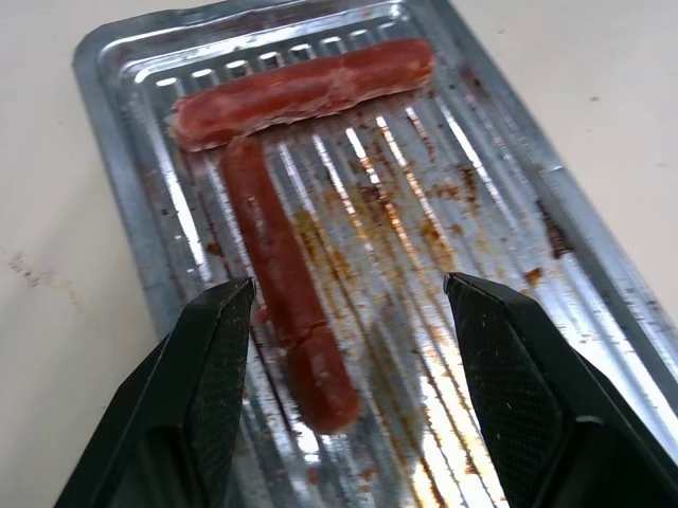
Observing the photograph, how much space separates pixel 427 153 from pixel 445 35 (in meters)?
0.051

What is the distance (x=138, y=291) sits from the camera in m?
0.126

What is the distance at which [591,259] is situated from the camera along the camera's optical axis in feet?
0.461

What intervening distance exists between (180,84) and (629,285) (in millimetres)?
165

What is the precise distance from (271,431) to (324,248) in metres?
0.055

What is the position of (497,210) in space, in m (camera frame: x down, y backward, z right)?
(-0.015, -0.144, 0.056)

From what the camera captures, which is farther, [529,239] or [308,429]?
[529,239]

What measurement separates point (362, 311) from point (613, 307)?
8.2 centimetres

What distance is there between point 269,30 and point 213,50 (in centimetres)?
2.2

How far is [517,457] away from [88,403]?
109mm

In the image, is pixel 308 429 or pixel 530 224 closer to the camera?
pixel 308 429

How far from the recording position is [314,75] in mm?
136

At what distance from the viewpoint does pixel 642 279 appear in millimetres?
142

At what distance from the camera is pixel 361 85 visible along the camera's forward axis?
14.1cm

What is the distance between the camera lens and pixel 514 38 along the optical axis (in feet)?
0.578

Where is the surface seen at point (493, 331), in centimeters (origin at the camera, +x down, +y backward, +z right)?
(1.5, -7.9, 3.0)

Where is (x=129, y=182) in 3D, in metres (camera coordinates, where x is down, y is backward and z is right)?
(-0.021, -0.129, -0.062)

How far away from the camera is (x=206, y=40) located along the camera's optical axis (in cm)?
14.8

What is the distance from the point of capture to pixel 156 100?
5.52 inches

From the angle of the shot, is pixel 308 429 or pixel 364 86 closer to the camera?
pixel 308 429

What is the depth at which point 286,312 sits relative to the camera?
0.119 meters
